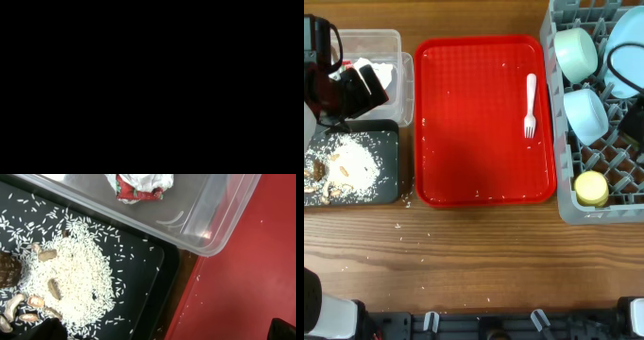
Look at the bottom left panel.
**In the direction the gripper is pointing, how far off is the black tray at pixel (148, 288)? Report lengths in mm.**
~168 millimetres.

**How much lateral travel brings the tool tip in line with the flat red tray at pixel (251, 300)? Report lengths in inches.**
Right by 5.2 inches.

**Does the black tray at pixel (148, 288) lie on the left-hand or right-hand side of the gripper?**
Left.

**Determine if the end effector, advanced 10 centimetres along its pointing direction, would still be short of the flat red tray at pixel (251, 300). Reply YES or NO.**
YES.

